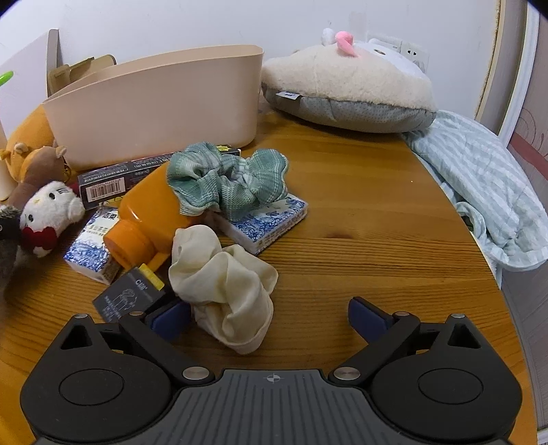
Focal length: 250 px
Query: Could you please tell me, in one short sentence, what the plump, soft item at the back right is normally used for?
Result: It looks like a cushion, which is normally used for resting or leaning on comfortably.
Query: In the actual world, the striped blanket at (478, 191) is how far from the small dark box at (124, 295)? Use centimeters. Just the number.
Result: 44.2
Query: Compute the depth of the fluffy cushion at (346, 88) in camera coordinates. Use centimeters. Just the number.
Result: 26.3
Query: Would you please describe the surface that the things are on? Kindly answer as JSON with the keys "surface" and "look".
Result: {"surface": "table", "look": "brown wood grain"}
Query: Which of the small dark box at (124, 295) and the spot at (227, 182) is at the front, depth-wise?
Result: small dark box
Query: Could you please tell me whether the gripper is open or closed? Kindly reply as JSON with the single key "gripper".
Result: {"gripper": "open"}
